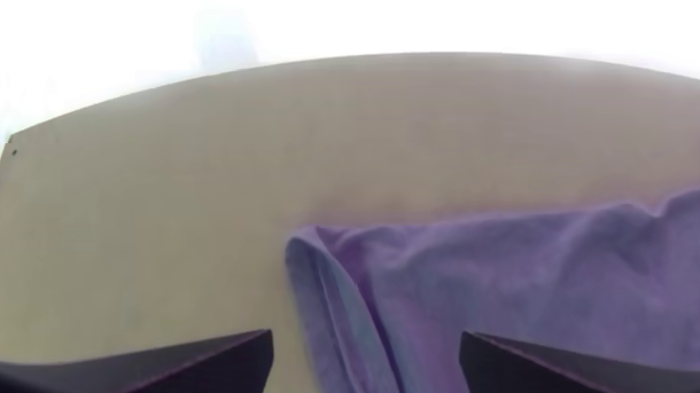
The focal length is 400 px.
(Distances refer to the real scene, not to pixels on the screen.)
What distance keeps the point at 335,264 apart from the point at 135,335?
13.0cm

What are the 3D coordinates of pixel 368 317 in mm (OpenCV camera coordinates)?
(10, 66, 207)

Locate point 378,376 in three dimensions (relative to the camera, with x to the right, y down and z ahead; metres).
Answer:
(0.014, 0.094, 0.192)

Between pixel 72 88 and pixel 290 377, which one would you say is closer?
pixel 290 377

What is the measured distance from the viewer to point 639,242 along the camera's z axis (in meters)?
0.23

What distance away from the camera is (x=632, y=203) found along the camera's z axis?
23.9 centimetres

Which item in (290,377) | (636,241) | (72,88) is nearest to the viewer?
(290,377)

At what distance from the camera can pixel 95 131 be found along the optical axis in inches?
10.82

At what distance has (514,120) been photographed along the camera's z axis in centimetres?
27.1

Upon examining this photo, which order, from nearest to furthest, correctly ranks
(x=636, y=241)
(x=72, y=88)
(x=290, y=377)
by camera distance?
1. (x=290, y=377)
2. (x=636, y=241)
3. (x=72, y=88)

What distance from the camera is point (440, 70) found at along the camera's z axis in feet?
0.96

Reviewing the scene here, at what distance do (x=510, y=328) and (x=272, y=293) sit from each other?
0.448 ft

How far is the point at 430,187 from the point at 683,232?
0.698 feet

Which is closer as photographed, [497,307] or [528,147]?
[497,307]

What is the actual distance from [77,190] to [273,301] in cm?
18.1

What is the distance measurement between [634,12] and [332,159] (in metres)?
0.35

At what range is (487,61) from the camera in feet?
0.98

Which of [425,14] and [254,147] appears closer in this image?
[254,147]

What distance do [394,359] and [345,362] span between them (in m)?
0.03

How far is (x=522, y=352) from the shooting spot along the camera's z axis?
7.3 centimetres

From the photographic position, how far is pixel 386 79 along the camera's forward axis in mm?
288

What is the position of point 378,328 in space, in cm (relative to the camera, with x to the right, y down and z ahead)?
(1.5, 7.1, 20.5)

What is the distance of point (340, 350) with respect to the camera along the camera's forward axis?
0.653ft
